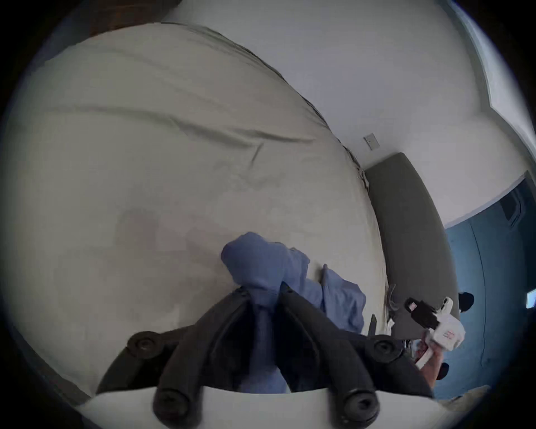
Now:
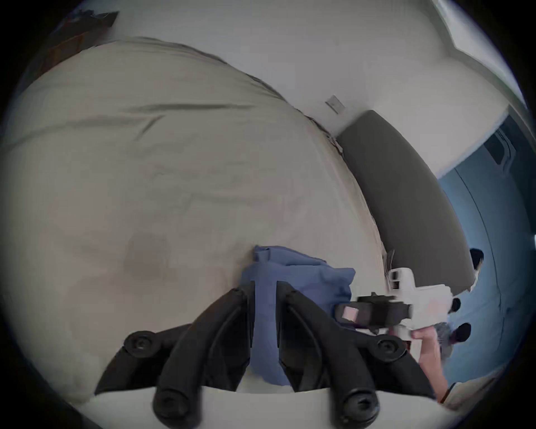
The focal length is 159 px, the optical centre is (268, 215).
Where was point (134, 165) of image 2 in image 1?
[250, 194]
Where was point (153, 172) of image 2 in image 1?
[264, 204]
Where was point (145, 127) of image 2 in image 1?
[250, 156]
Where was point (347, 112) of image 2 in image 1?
[380, 150]
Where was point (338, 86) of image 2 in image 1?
[377, 125]
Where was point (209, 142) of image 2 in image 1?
[292, 180]
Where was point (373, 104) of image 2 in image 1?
[405, 147]
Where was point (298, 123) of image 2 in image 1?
[339, 156]
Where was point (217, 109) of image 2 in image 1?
[291, 143]
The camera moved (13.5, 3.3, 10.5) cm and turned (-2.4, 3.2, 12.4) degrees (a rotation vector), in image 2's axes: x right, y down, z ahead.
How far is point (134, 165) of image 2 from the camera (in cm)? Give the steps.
In image 1: (250, 194)
Lens distortion: too large to triangulate
Estimated depth ≈ 16.4 cm
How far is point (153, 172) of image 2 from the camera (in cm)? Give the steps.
In image 1: (264, 204)
Lens distortion: too large to triangulate
Estimated depth ≈ 18.2 cm
